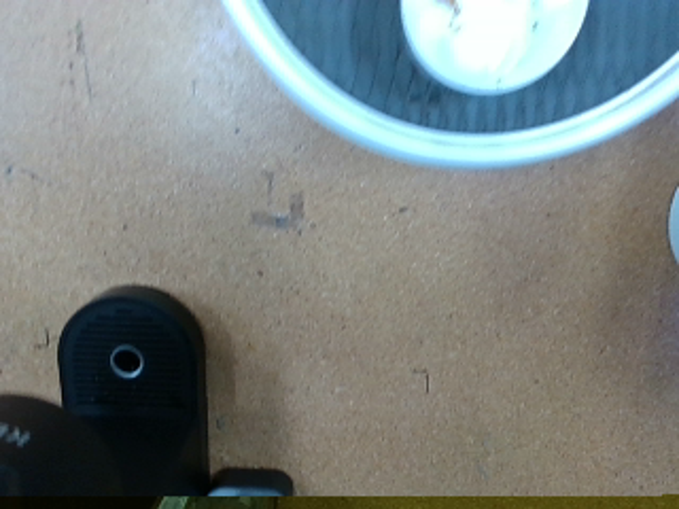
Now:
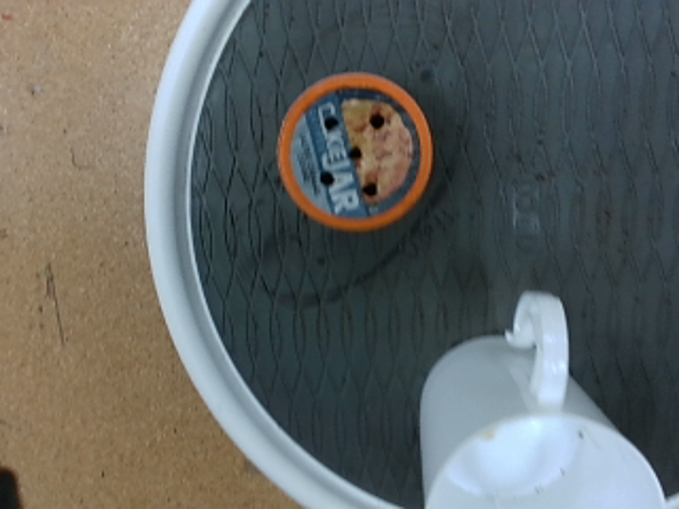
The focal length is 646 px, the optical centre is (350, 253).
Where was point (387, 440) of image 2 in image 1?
[376, 58]
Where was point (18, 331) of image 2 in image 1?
[50, 87]
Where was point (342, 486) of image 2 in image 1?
[339, 99]
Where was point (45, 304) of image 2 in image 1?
[75, 61]
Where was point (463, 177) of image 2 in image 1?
out of view
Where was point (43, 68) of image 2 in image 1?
out of view
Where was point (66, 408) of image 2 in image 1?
[93, 162]
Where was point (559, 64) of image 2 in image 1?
out of view
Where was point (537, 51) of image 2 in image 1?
out of view
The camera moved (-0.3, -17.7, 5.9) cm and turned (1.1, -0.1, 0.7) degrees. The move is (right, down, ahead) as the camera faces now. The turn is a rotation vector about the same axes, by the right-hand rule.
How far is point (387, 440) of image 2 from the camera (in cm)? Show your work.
Same point in image 1: (376, 58)
Lens distortion: small
Without the rotation = (376, 58) rotated by (-1.1, 0.1, -0.7) degrees = (375, 71)
Parallax in y = 71 - 440 = -369 px
Pixels from centre = 71 - 253 = -182 px
Depth = (focal length × move down - pixels from centre × move ahead) / parallax = (646 × (-17.7) - (-182) × 5.9) / (-369) = (-11434.2 - (-1073.8)) / (-369) = -10360.4 / (-369) = 28.1 cm
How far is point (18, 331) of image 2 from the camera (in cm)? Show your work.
Same point in image 1: (50, 87)
Lens distortion: small
Without the rotation = (50, 87) rotated by (-1.1, 0.1, -0.7) degrees = (51, 104)
Parallax in y = 104 - 331 = -227 px
Pixels from centre = 104 - 253 = -149 px
Depth = (focal length × move down - pixels from centre × move ahead) / parallax = (646 × (-17.7) - (-149) × 5.9) / (-227) = (-11434.2 - (-879.1)) / (-227) = -10555.1 / (-227) = 46.5 cm
